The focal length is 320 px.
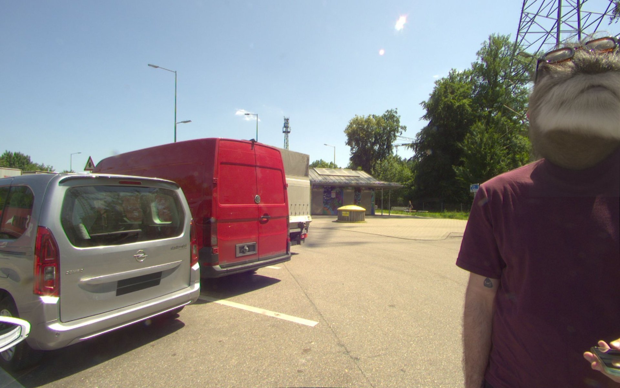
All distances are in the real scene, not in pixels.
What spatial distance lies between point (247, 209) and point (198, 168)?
1.01m

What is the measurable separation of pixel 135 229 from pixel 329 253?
269 inches

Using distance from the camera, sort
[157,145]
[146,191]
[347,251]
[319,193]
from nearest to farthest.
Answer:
[146,191] → [157,145] → [347,251] → [319,193]

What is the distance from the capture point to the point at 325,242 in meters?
12.3

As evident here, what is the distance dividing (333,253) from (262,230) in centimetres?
438

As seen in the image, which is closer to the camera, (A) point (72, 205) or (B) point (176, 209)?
(A) point (72, 205)

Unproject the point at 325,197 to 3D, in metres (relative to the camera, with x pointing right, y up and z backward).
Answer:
(1.39, 0.24, -29.45)

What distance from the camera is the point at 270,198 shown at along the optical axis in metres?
5.82

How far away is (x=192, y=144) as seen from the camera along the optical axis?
5304 millimetres

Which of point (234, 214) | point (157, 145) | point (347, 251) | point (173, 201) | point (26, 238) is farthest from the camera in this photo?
point (347, 251)

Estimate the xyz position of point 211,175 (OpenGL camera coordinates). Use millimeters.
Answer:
(-1538, 368, -4932)

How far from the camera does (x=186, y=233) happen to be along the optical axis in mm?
3884

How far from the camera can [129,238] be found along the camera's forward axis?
323cm

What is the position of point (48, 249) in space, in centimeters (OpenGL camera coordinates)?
(-226, -41, -273)

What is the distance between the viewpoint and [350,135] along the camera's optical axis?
64.0 m

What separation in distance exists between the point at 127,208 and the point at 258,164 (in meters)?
2.63

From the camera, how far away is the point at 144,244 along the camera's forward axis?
130 inches

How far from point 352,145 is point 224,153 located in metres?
61.3

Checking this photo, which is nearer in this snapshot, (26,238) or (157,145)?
(26,238)

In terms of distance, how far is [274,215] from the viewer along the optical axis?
587cm

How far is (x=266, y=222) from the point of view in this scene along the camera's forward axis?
5669 mm

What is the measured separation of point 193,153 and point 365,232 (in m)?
11.7

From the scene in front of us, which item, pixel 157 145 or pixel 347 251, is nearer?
pixel 157 145
